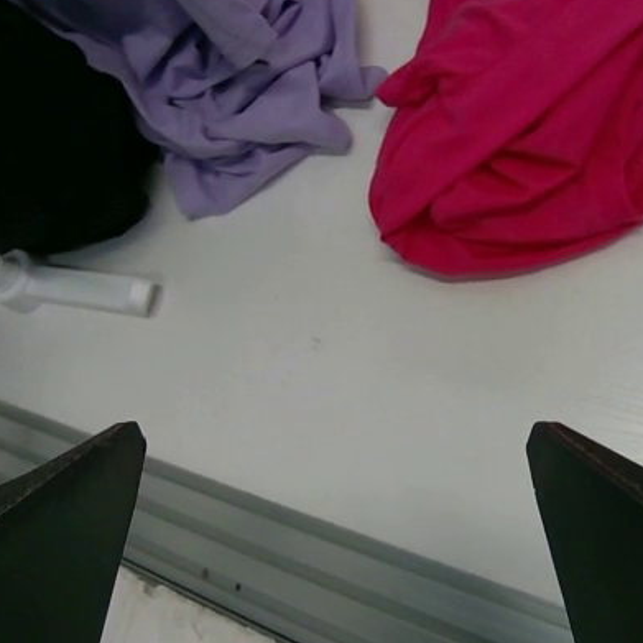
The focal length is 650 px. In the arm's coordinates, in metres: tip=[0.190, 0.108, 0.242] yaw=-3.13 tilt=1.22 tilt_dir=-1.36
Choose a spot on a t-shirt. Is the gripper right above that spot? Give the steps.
T-shirt: at (528, 137)
Going straight down, the gripper lands at: (550, 503)
Error right in the picture ≈ 0.020 m (measured parallel to the ground, though from here the point appears left of the landing spot)
Error up in the picture ≈ 0.201 m
Picture right, in the arm's axes = (cos(yaw), sin(yaw)) = (cos(-3.13), sin(-3.13)) = (-1.000, -0.012)
Picture up, in the arm's axes = (-sin(yaw), cos(yaw)) = (0.012, -1.000)
Move = error right · picture right + error up · picture up = 0.020 · (-1.000, -0.012) + 0.201 · (0.012, -1.000) = (-0.018, -0.201) m
Target = tip + move = (0.190, 0.108) + (-0.018, -0.201) = (0.172, -0.093) m
Length of the move = √((-0.018)² + (-0.201)²) = 0.202 m
Lined up (within 0.02 m)? 0.202 ≥ 0.02, so no
